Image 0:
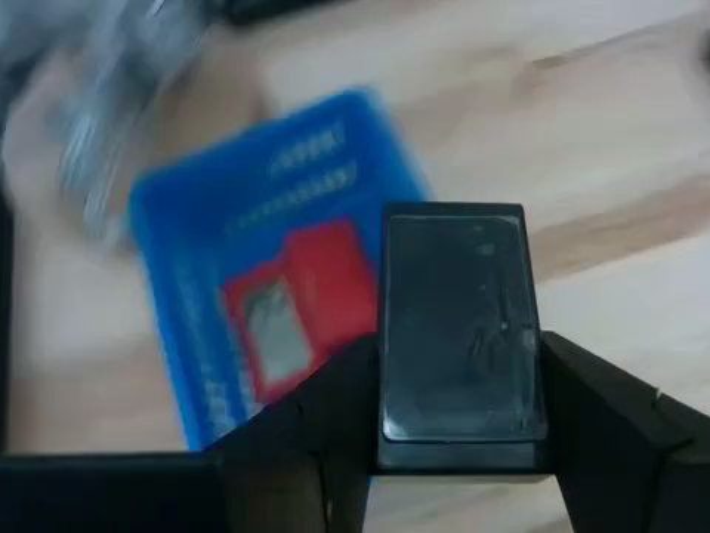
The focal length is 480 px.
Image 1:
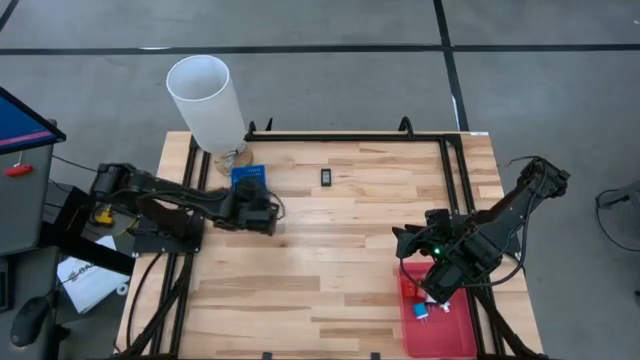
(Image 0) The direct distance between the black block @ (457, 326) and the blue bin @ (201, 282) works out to 16.9 cm.
